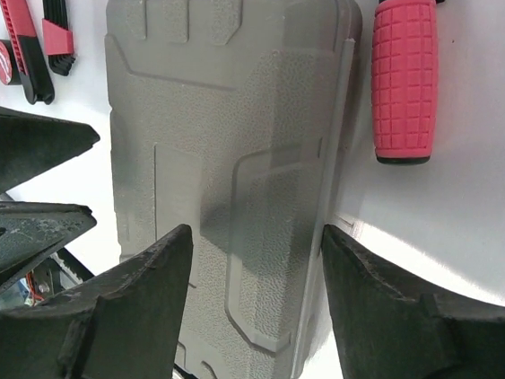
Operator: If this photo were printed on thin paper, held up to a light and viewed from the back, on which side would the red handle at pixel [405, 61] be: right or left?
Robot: left
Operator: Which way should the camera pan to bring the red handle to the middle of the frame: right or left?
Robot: right
